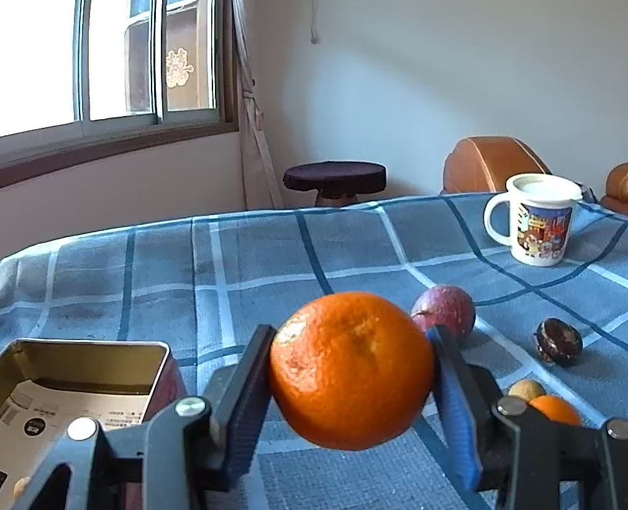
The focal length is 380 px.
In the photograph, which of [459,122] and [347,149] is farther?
[347,149]

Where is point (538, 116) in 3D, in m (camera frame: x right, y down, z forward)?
(1.475, -0.912, 2.071)

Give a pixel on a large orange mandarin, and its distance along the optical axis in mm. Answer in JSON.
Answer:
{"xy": [355, 389], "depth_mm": 87}

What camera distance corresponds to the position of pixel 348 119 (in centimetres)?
244.1

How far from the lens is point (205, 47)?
202.5cm

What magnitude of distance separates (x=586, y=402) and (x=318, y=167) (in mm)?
2182

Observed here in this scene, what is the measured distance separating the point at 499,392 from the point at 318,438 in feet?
0.154

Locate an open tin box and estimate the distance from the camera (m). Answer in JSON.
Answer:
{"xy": [156, 352], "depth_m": 0.229}

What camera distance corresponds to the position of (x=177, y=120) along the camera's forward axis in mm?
1830

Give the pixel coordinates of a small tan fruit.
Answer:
(527,388)

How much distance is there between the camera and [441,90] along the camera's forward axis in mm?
2200

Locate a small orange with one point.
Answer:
[558,411]

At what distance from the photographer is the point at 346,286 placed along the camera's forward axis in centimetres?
38.8

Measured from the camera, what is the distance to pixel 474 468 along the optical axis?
0.063 m

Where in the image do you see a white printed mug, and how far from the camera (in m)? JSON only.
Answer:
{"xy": [538, 219], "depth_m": 0.384}

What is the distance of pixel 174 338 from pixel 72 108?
1.372 metres

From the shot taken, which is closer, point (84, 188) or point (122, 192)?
point (84, 188)

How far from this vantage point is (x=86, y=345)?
22.6 cm

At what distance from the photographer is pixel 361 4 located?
2.118 meters

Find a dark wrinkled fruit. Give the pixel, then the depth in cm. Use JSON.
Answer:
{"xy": [558, 340], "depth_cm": 23.4}

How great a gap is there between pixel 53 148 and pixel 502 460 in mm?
1469

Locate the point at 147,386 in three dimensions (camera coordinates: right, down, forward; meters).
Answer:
(-0.120, 0.094, 0.242)

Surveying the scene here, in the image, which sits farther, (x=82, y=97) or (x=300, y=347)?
(x=82, y=97)
